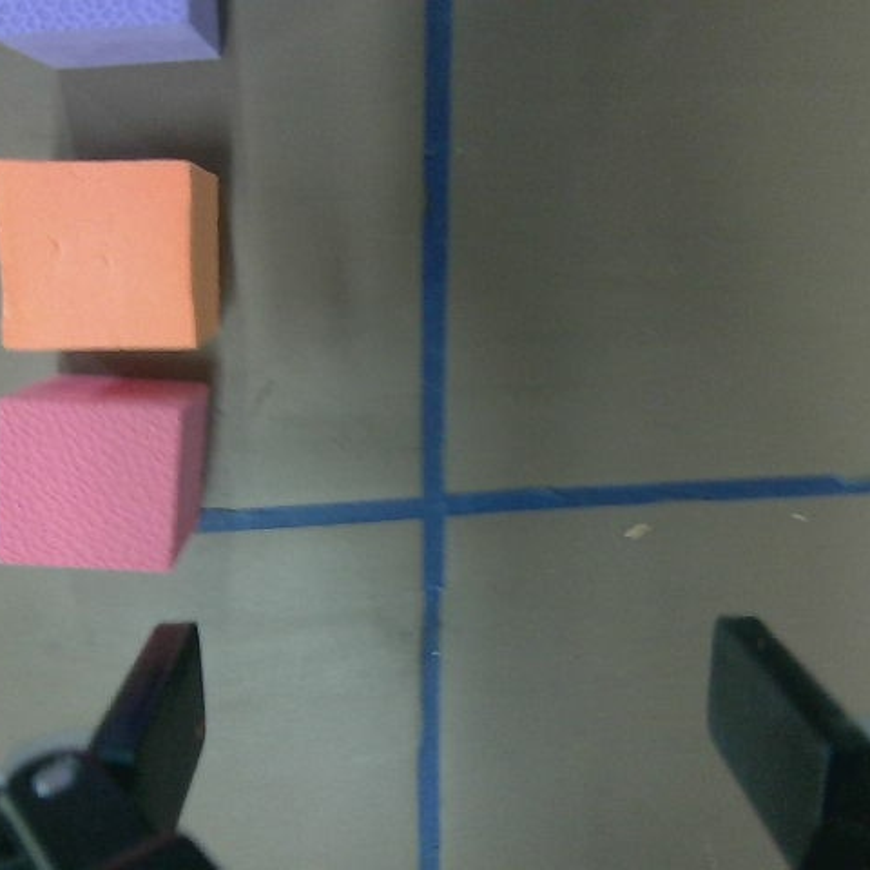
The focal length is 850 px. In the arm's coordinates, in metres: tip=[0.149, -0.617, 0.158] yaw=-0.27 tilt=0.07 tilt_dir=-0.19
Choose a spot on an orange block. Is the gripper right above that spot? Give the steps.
Orange block: at (109, 243)
Going straight down, the gripper lands at: (401, 435)
Gap right in the image ≈ -0.093 m
Gap up in the image ≈ 0.076 m
Image right, in the arm's axes = (cos(yaw), sin(yaw)) = (cos(-0.27), sin(-0.27)) = (0.964, -0.267)
Image up, in the arm's axes = (-sin(yaw), cos(yaw)) = (0.267, 0.964)
Move = gap right × image right + gap up × image up = -0.093 × (0.964, -0.267) + 0.076 × (0.267, 0.964) = (-0.069, 0.098) m
Target = tip + move = (0.149, -0.617) + (-0.069, 0.098) = (0.080, -0.519) m
Length of the move = √((-0.069)² + 0.098²) = 0.120 m
Lined up (within 0.02 m)? 0.120 ≥ 0.02, so no
